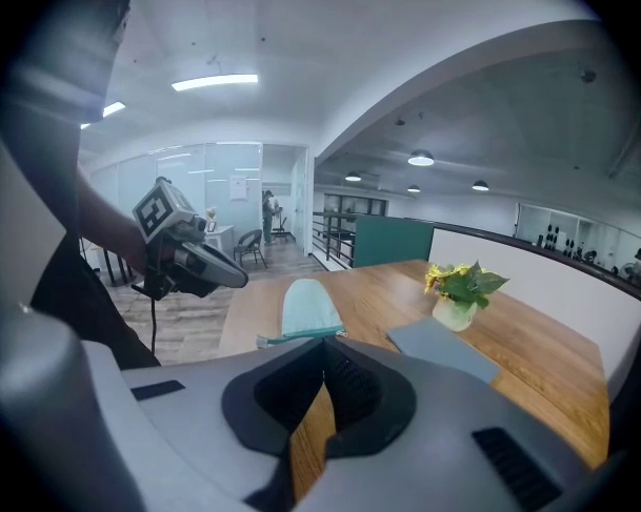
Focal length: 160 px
Let me know the depth of the spot at (x=298, y=343).
Answer: Approx. 9.6 cm.
How much is the distance from the spot at (x=456, y=297) to the spot at (x=391, y=134)?
Answer: Approx. 405.2 cm.
How much farther from the viewer is the spot at (x=391, y=134) than the spot at (x=314, y=361)?
Answer: Approx. 278.7 cm.
i need the depth for the spot at (x=364, y=175)
Answer: Approx. 469.1 cm.
Please compare the spot at (x=335, y=190) and the spot at (x=456, y=297) and say which is nearer to the camera.
Answer: The spot at (x=456, y=297).
